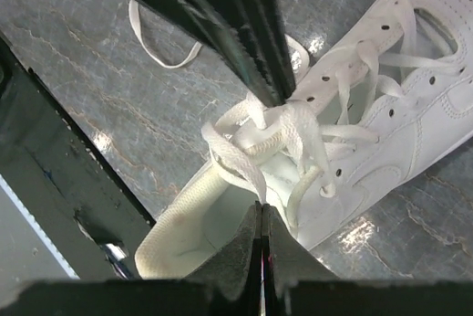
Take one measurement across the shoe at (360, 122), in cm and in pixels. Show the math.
True size ≈ 8.5 cm
Endpoints: (316, 65), (406, 181)
Apparent size = √((406 − 316)² + (181 − 65)²) = 147 px
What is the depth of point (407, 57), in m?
0.168
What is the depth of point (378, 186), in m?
0.194
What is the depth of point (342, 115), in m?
0.165
